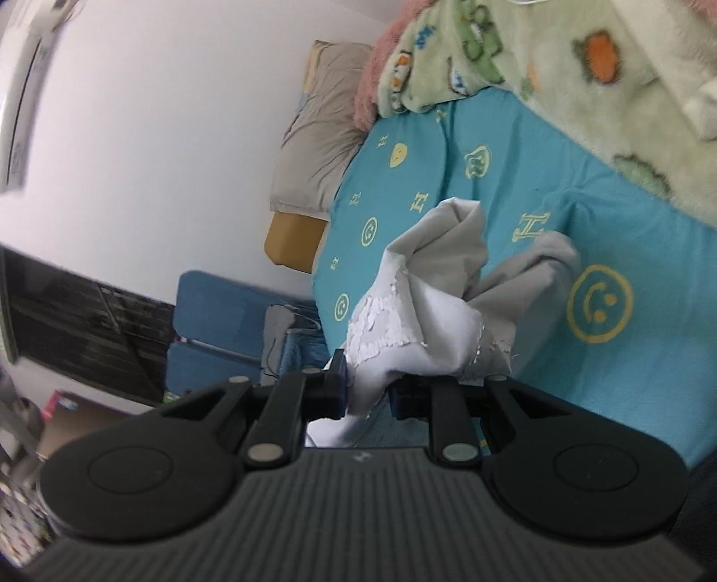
Q1. At what distance from the camera does the spot at pixel (235, 258) appear (centimetres)? Digits only.
A1. 144.9

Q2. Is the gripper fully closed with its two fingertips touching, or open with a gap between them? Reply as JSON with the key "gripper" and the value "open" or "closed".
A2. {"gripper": "open"}

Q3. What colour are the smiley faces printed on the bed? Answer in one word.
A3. Yellow

Q4. What is the distance between the camera and the sheet near (636, 358) (centimetres)? Digits only.
A4. 19.0

Q5. I need the actual distance from the spot at pixel (319, 501) to the sheet near (636, 358), not the on-screen one. I need it in centimetres. Digits only.
A5. 26.3

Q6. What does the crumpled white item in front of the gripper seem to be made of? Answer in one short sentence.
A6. It seems to be made of soft fabric.

Q7. Which of the spot at pixel (419, 339) and the blue chair near (215, 323) is at the greater distance from the camera?
A7. blue chair near (215, 323)

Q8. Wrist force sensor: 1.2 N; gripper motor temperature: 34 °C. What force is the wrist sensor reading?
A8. 1.2 N

